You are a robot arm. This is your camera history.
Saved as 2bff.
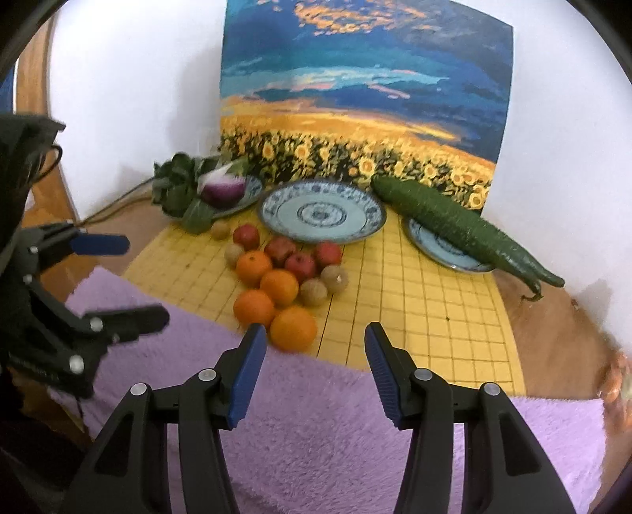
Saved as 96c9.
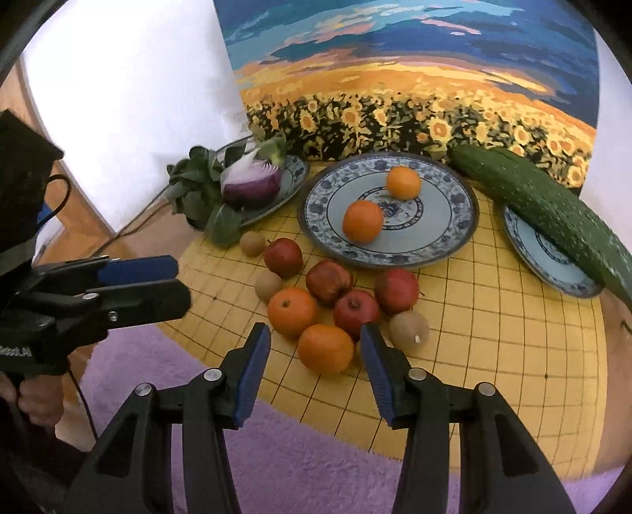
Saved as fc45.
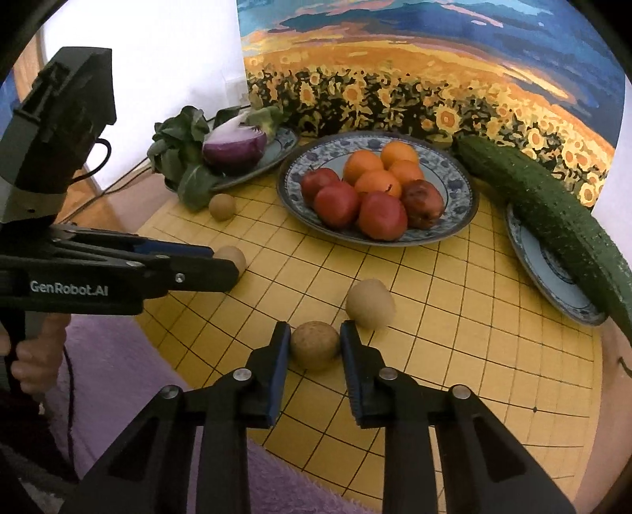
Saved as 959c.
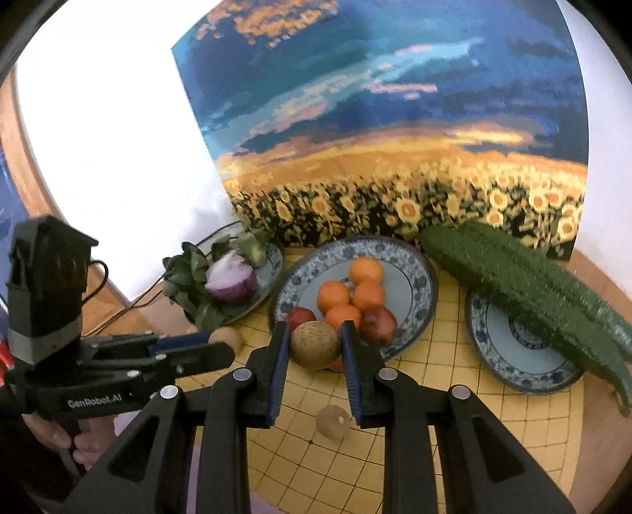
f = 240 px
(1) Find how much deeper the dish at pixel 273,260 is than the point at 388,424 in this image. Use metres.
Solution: 0.288 metres
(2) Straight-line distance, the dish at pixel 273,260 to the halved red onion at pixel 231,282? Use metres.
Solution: 0.096 metres
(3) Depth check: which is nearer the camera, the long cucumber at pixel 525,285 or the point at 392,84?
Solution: The long cucumber at pixel 525,285
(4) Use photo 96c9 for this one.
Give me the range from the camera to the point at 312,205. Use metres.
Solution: 0.244 metres
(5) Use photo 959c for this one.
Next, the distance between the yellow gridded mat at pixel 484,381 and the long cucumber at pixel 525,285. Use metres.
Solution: 0.082 metres
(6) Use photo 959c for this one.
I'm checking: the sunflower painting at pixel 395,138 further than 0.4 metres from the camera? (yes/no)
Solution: No
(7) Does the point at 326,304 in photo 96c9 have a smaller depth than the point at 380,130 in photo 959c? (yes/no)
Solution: Yes
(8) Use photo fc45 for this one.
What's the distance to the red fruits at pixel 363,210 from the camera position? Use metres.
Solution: 0.139 metres
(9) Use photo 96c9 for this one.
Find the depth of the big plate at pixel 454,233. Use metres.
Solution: 0.185 metres
